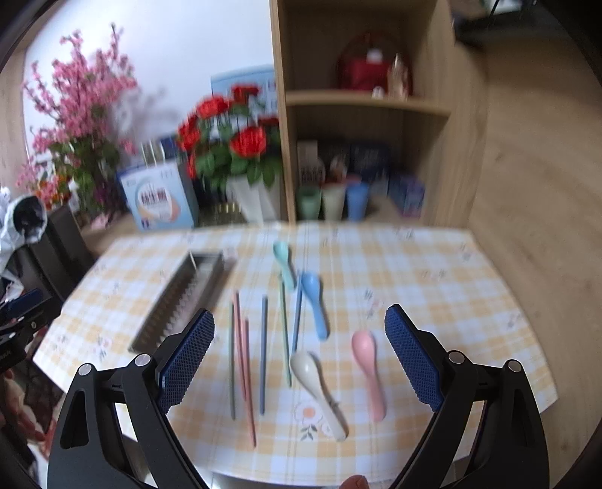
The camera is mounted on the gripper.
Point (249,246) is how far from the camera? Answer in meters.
Approximately 0.588 meters.
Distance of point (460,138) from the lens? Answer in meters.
Approximately 0.437 meters.
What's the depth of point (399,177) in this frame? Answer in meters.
Approximately 0.699 meters.
